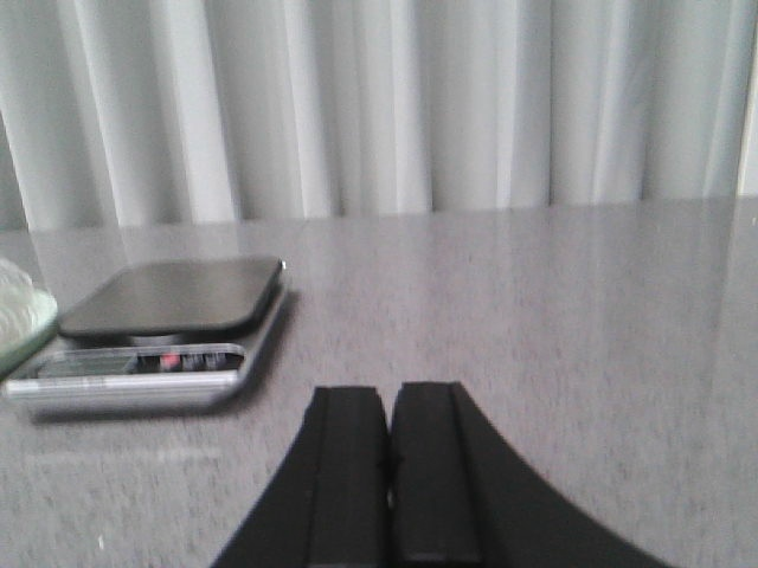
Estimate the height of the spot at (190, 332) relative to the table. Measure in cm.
3.2
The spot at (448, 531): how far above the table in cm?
13.5
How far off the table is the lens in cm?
19.1
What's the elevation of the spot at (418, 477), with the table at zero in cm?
13.5
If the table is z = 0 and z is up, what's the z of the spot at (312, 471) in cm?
13.7
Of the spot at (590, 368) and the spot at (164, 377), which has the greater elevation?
spot at (164, 377)
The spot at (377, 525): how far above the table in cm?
13.7
